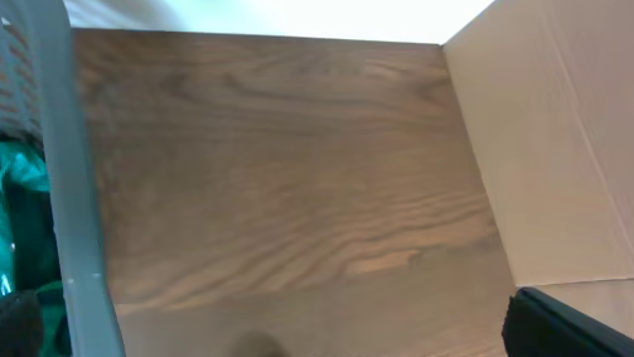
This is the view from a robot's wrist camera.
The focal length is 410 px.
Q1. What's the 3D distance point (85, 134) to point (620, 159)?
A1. 55.6 centimeters.

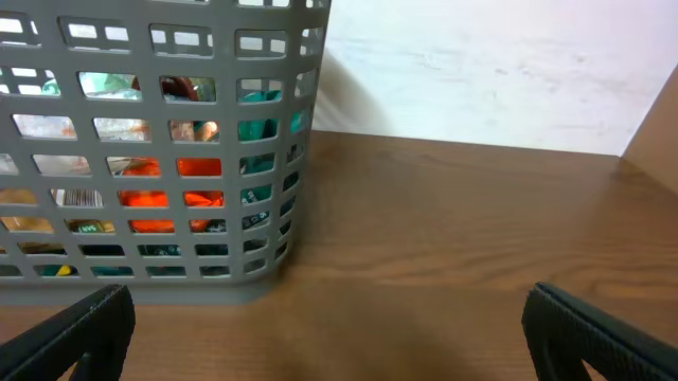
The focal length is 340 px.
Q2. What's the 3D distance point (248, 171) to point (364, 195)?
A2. 25.8 centimeters.

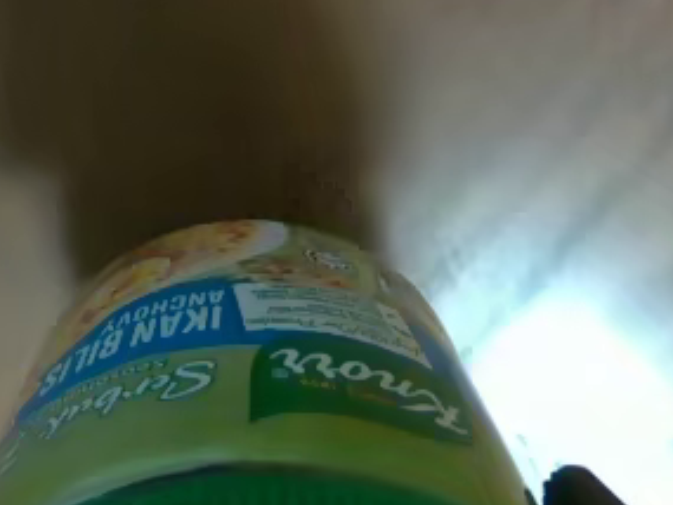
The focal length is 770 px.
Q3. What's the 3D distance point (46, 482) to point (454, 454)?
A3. 4.0 centimeters.

